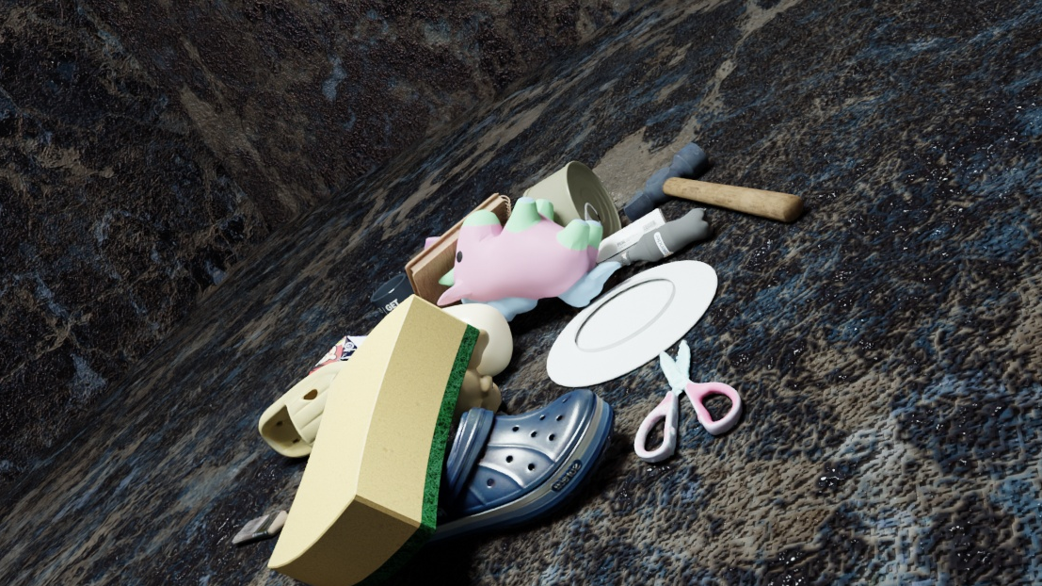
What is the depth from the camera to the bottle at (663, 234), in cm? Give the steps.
Opposite edges: (615, 258), (705, 212)
Physical size across the view ≈ 11.8 cm
Apparent size = √((705 - 615)² + (258 - 212)²) = 101 px
Focal length ≈ 860 px
Distance from the camera = focal length · physical size / apparent size = 860 · 11.8 / 101 = 100.5 cm
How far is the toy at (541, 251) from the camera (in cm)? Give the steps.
Opposite edges: (453, 265), (622, 266)
Physical size across the view ≈ 20.8 cm
Apparent size = √((622 - 453)² + (266 - 265)²) = 169 px
Distance from the camera = focal length · physical size / apparent size = 860 · 20.8 / 169 = 105.8 cm
